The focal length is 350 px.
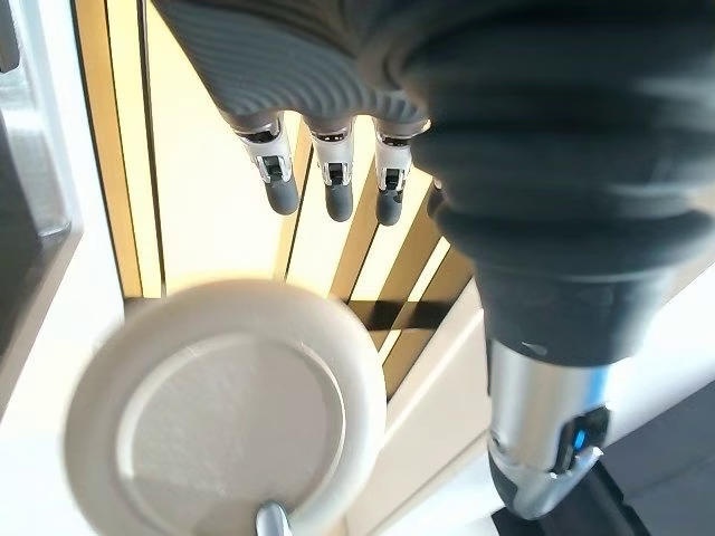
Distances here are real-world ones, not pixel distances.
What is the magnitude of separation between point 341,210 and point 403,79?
0.445 ft

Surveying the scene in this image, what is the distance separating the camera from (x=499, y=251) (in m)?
0.07

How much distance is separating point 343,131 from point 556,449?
0.12 meters

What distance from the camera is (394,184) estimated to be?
0.588 feet

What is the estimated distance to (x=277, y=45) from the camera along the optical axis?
7.1 centimetres

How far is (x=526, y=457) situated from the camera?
0.10 m

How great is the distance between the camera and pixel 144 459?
0.23 m

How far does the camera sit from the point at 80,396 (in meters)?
0.21

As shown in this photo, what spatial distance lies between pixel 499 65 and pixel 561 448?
88mm

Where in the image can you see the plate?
(225, 418)

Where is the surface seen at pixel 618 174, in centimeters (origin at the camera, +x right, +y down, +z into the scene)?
(3.8, -1.7, 5.3)

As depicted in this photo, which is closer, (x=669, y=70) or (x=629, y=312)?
(x=669, y=70)

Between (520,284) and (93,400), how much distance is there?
249 millimetres

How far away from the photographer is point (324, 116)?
9.5 cm

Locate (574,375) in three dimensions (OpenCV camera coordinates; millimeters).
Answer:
(46, 19, 77)

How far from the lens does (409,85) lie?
0.207 feet

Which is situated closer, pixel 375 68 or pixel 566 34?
pixel 566 34

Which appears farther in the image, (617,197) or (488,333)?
(488,333)
